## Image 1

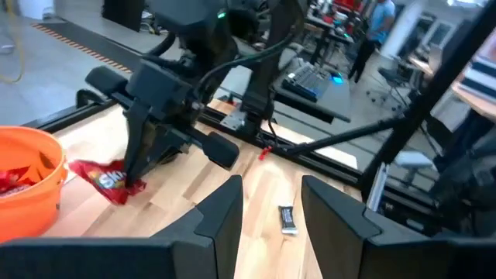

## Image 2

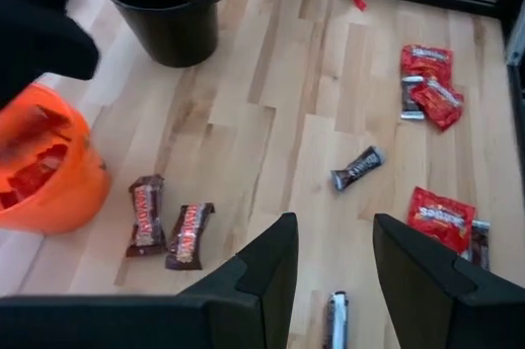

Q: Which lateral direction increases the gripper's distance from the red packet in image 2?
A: Left
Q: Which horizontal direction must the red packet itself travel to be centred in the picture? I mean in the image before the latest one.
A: Right
